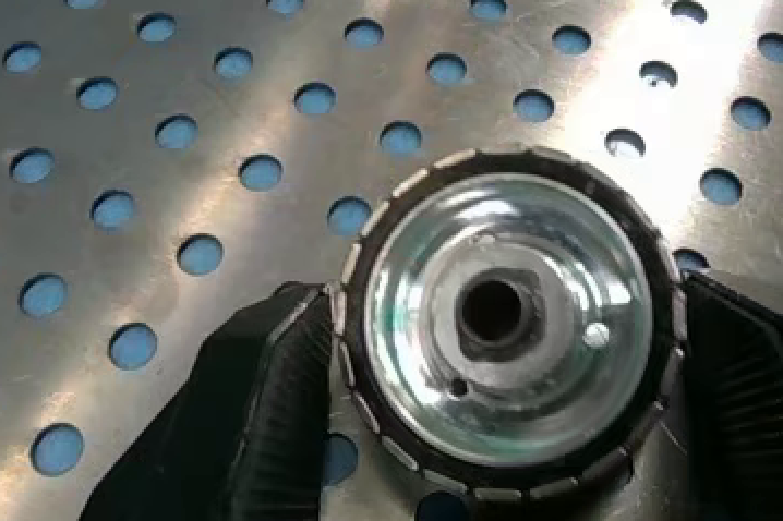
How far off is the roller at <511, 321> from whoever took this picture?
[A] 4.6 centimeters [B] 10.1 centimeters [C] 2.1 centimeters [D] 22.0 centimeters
B
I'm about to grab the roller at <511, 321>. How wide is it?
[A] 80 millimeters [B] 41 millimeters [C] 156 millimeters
B
